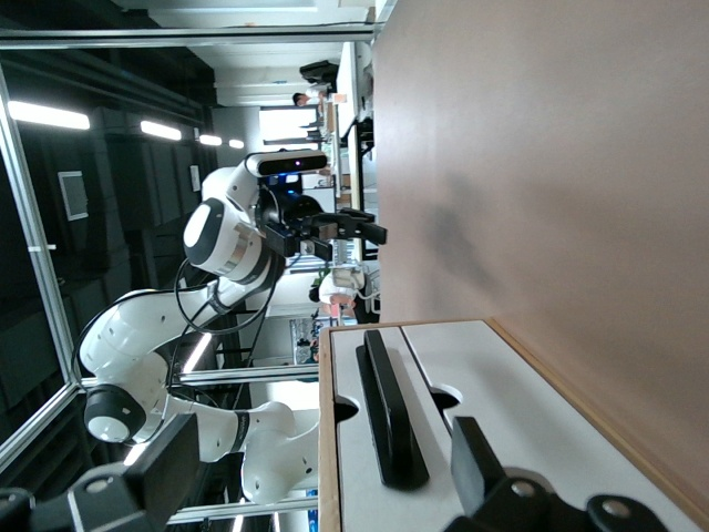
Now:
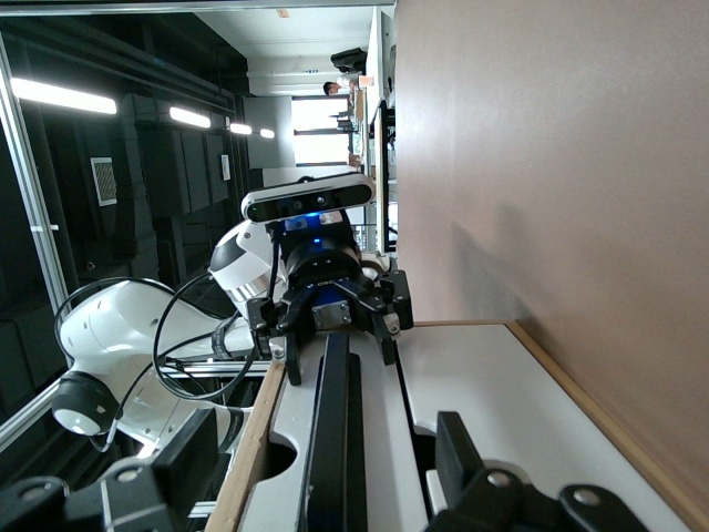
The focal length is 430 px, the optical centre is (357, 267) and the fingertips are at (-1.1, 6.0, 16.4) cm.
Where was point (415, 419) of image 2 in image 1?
[431, 383]
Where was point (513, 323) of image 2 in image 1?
[490, 319]
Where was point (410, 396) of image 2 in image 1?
[423, 368]
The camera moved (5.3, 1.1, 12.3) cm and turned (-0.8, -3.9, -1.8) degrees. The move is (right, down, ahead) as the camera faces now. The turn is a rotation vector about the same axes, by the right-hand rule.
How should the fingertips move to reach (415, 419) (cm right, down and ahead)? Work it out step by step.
Same point in image 1: (431, 383)
Lens distortion: small
Without the rotation = (431, 383) rotated by (0.8, 3.9, 1.8) degrees = (458, 381)
Shift in x = 458 - 415 = 43 px
Pixels from centre = 458 - 357 = 101 px
Depth = (focal length * move right - pixels from centre * move ahead) / shift = (430 * 5.3 - 101 * 12.3) / 43 = (2279 - 1242.3) / 43 = 1036.7 / 43 = 24.1 cm
Right of the camera = (x - centre x) * depth / focal length = (415 - 357) * 24.1 / 430 = 3.3 cm
Down from the camera = (y - centre y) * depth / focal length = (419 - 267) * 24.1 / 430 = 8.5 cm
Offset = (right, down, depth) - fingertips = (3.3, 8.5, 24.1) - (-1.1, 6.0, 16.4) = (4.4, 2.5, 7.7) cm
Would closing now pinch that exact spot? no
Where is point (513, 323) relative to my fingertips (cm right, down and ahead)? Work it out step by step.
Same point in image 1: (490, 319)
Lens distortion: small
Without the rotation = (490, 319) rotated by (0.8, 3.9, 1.8) degrees = (521, 319)
Shift in x = 521 - 513 = 8 px, too small to triangulate
Estimated depth ~ 37.6 cm
Right of the camera = (x - centre x) * depth / focal length = (513 - 357) * 37.6 / 430 = 13.6 cm
Down from the camera = (y - centre y) * depth / focal length = (323 - 267) * 37.6 / 430 = 4.9 cm
Offset = (right, down, depth) - fingertips = (13.6, 4.9, 37.6) - (-1.1, 6.0, 16.4) = (14.7, -1.1, 21.2) cm
Would closing now pinch that exact spot? no
